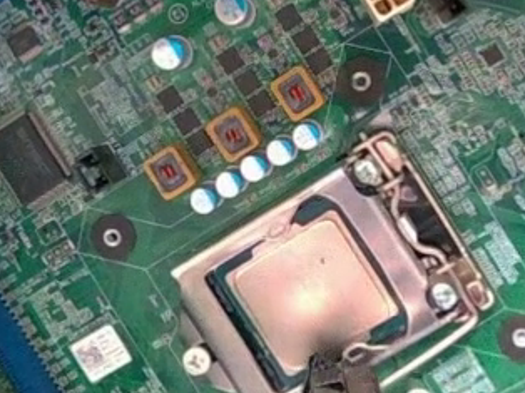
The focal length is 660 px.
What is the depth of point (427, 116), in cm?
16.5
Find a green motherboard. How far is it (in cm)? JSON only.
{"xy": [72, 151], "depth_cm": 17.2}
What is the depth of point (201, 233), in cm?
17.0
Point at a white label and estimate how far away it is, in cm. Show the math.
Location: (102, 353)
Endpoints: (81, 365), (121, 341)
Size in pixels = √((121 - 81)² + (365 - 341)²) = 47 px
Actual size ≈ 1.3 cm
Depth = focal length × actual size / size in pixels = 660 × 1.3 / 47 = 18.3 cm
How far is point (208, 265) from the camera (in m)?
0.17
